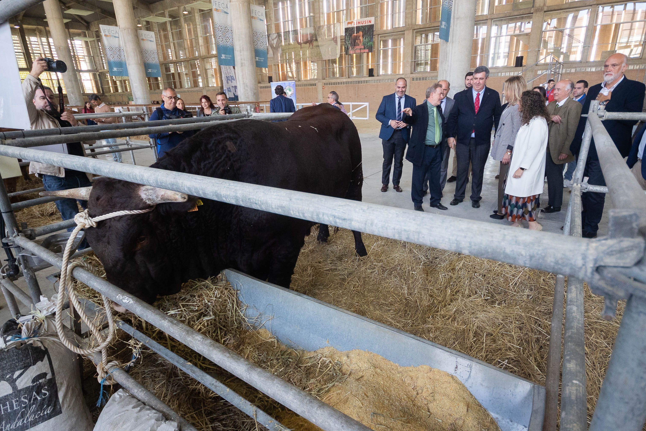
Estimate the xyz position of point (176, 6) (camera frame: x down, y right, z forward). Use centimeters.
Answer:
(-1692, -1181, 2805)

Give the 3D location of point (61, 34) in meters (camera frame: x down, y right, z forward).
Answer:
(-10.05, -14.44, 19.50)

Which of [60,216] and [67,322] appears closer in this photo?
[67,322]

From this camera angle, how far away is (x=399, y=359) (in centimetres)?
160

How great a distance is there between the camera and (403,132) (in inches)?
229

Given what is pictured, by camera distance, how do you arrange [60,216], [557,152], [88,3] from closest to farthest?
[557,152], [60,216], [88,3]

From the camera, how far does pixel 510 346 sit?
2.47 m

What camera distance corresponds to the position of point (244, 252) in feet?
8.33

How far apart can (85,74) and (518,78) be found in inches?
1624

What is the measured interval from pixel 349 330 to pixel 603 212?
541 centimetres

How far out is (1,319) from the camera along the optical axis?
2.97 metres

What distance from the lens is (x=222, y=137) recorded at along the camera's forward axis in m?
2.38

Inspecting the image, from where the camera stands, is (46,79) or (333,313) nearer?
(333,313)

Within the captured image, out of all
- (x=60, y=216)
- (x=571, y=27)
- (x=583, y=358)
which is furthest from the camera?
(x=571, y=27)

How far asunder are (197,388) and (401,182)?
18.3 ft

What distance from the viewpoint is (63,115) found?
3.77 metres

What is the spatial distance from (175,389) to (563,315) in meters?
2.70

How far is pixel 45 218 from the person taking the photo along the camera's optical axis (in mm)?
5540

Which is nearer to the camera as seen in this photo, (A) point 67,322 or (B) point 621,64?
(A) point 67,322

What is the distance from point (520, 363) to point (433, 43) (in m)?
19.9

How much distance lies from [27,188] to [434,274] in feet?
25.5

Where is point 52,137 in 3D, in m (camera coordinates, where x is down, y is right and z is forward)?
(-0.47, -1.61, 2.12)

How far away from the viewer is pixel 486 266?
340cm
